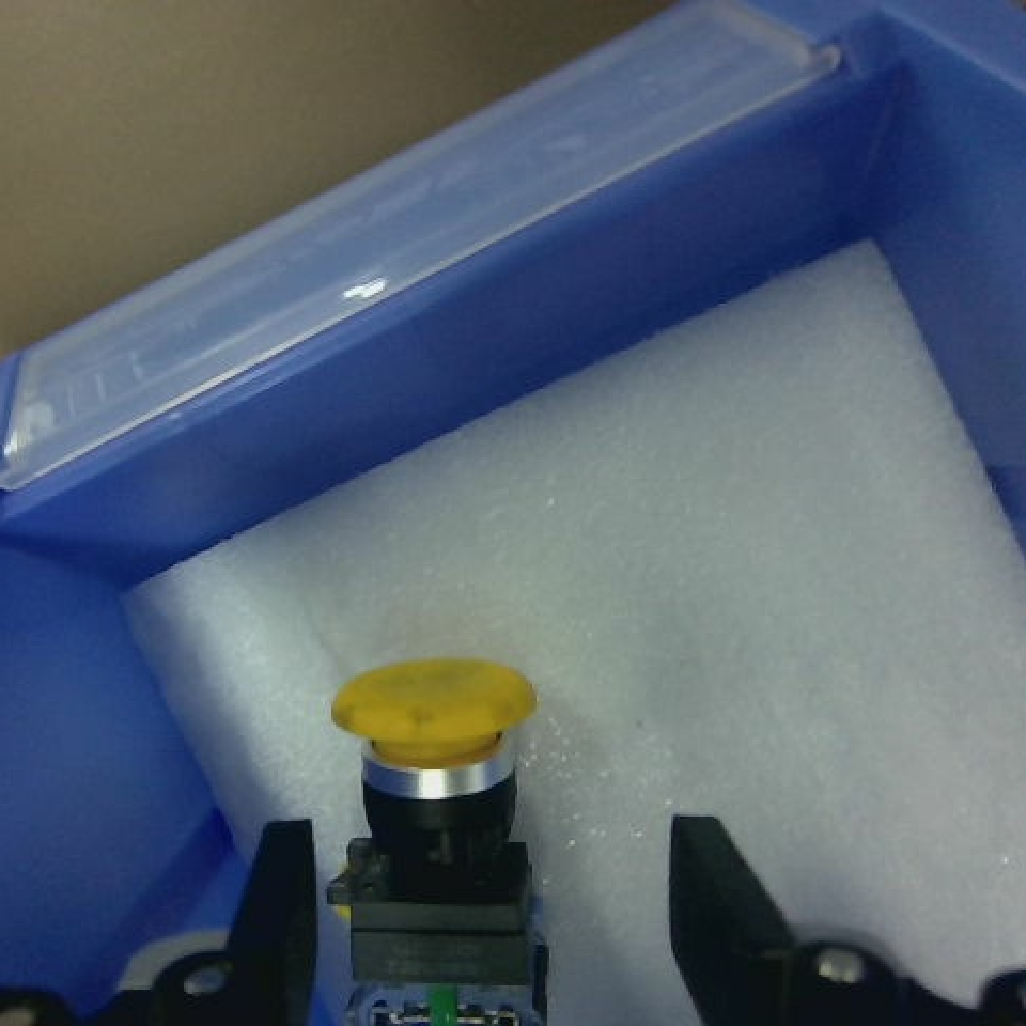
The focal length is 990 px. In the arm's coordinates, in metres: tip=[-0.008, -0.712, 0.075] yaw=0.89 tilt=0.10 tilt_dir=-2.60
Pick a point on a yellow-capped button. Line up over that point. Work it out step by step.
Yellow-capped button: pixel (432, 714)
Spot straight below the gripper: (491, 823)
Offset right in the picture: about -0.010 m
Offset up in the picture: about 0.020 m
Picture right, in the arm's axes = (cos(yaw), sin(yaw)) = (cos(0.89), sin(0.89)) = (0.629, 0.777)
Picture up, in the arm's axes = (-sin(yaw), cos(yaw)) = (-0.777, 0.629)
Move = offset right * picture right + offset up * picture up = -0.010 * (0.629, 0.777) + 0.020 * (-0.777, 0.629) = (-0.022, 0.005) m
New position = tip + move = (-0.008, -0.712) + (-0.022, 0.005) = (-0.030, -0.707) m
Length of the move = sqrt((-0.022)^2 + 0.005^2) = 0.023 m
Lined up already (within 0.02 m)? 0.023 >= 0.02, so no
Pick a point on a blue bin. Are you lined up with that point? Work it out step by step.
Blue bin: pixel (33, 828)
Spot straight below the gripper: (491, 823)
Offset right in the picture: about -0.078 m
Offset up in the picture: about 0.004 m
Picture right, in the arm's axes = (cos(yaw), sin(yaw)) = (cos(0.89), sin(0.89)) = (0.629, 0.777)
Picture up, in the arm's axes = (-sin(yaw), cos(yaw)) = (-0.777, 0.629)
Move = offset right * picture right + offset up * picture up = -0.078 * (0.629, 0.777) + 0.004 * (-0.777, 0.629) = (-0.052, -0.058) m
New position = tip + move = (-0.008, -0.712) + (-0.052, -0.058) = (-0.060, -0.770) m
Length of the move = sqrt((-0.052)^2 + (-0.058)^2) = 0.078 m
Lined up (within 0.02 m)? 0.078 >= 0.02, so no
